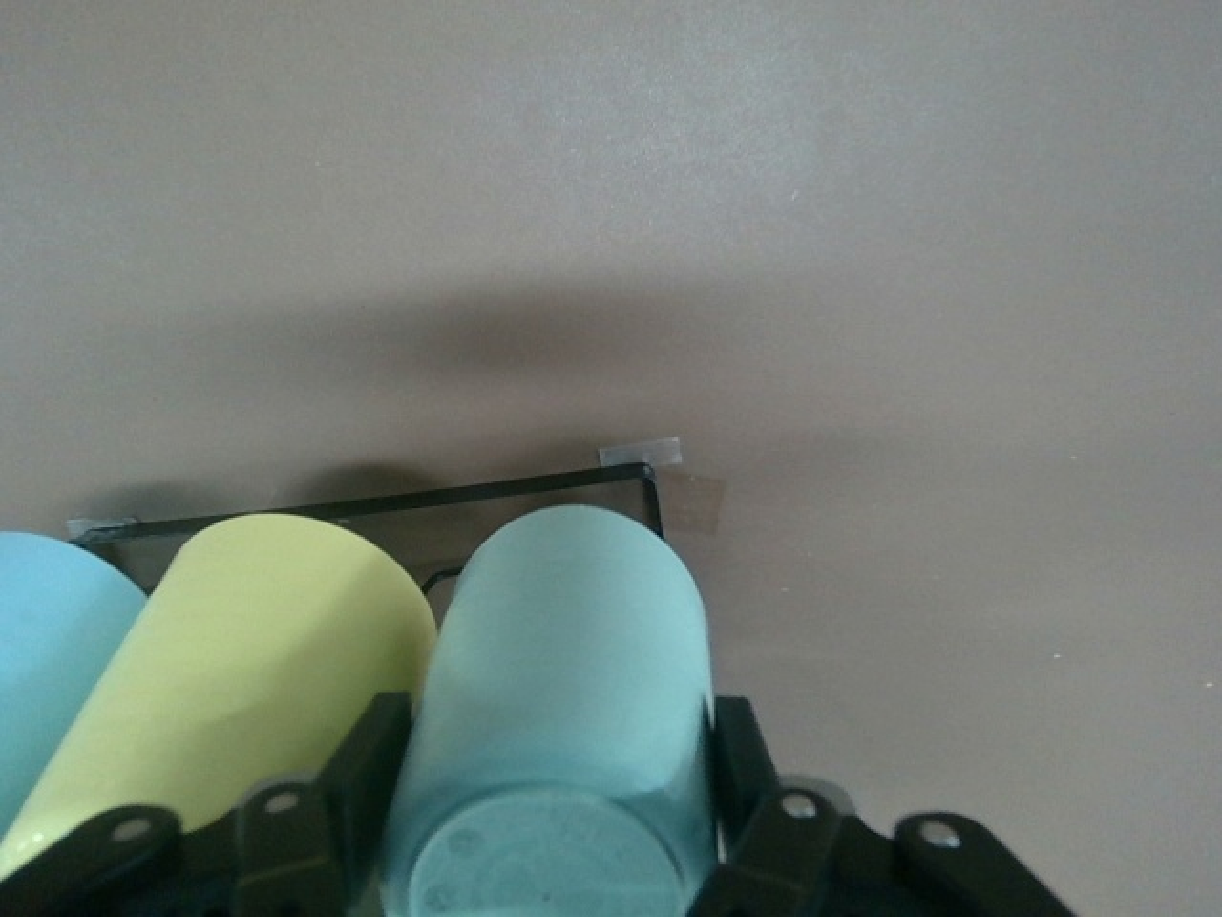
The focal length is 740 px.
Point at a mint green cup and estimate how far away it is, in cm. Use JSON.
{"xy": [554, 726], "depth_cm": 12.5}
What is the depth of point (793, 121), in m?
0.243
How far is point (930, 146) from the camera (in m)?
0.246
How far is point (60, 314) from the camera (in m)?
0.261
